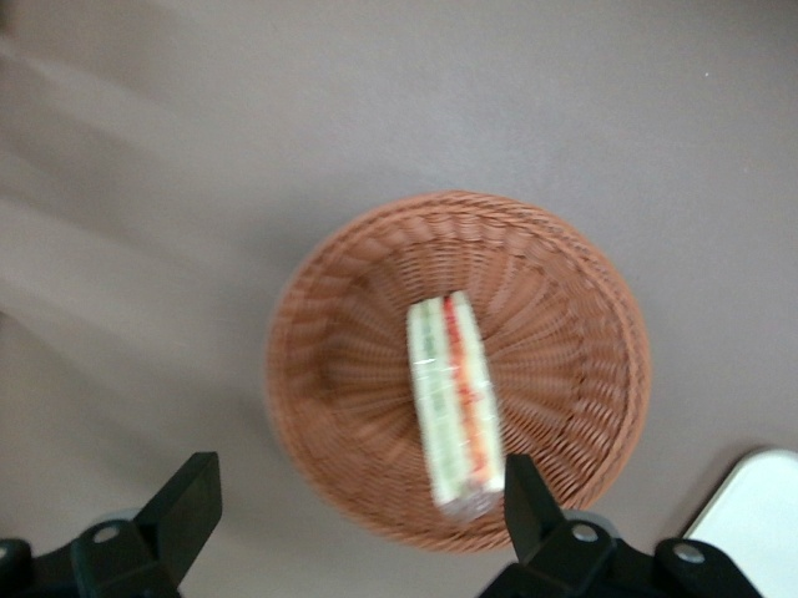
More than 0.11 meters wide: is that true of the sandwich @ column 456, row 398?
No
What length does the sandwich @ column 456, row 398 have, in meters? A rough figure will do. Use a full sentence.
Measured end to end, the sandwich @ column 456, row 398 is approximately 0.16 meters.
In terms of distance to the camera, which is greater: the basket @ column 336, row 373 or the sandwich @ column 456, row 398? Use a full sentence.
Of the basket @ column 336, row 373 and the sandwich @ column 456, row 398, the more remote from the camera is the basket.
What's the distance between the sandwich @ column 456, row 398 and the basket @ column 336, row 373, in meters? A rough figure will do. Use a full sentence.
The straight-line distance between the sandwich @ column 456, row 398 and the basket @ column 336, row 373 is 0.13 meters.
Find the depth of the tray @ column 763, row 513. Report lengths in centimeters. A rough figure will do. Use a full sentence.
Seen from the camera, the tray @ column 763, row 513 lies at a depth of 43 centimeters.
